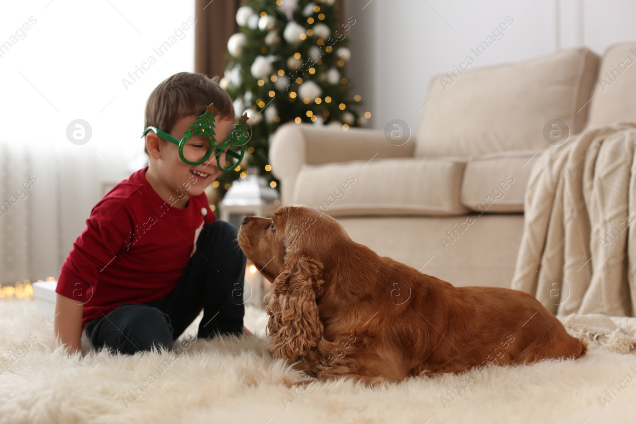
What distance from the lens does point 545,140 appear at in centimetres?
361

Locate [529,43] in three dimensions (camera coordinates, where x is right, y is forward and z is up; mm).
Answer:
(1926, 4695, 1537)

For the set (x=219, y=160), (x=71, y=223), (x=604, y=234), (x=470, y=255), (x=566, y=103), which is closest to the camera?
(x=219, y=160)

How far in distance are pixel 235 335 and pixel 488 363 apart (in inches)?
32.0

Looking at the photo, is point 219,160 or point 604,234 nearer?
point 219,160

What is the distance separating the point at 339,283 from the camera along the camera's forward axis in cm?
137

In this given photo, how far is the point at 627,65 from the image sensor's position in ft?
10.8

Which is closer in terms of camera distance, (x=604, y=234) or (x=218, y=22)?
(x=604, y=234)

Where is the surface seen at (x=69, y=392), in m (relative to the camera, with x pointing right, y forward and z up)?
(-0.53, 1.10, -0.39)

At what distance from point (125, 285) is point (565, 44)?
4.26 m

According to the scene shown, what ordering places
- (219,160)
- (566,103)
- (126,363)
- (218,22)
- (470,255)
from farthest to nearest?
(218,22)
(566,103)
(470,255)
(219,160)
(126,363)

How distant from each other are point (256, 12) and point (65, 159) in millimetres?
2194

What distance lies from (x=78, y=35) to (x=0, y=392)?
154 inches

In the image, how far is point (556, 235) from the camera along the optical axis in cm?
228

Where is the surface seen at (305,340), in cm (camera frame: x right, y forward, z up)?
(-3, 132, -33)

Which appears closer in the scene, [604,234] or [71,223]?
[604,234]

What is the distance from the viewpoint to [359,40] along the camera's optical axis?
20.1 ft

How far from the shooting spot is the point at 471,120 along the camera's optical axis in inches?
156

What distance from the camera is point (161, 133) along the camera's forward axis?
66.3 inches

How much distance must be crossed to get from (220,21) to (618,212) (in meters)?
4.45

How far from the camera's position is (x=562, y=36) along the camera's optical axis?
14.6 ft

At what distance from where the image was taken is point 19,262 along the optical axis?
13.3 ft

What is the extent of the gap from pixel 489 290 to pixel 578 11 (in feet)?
12.4
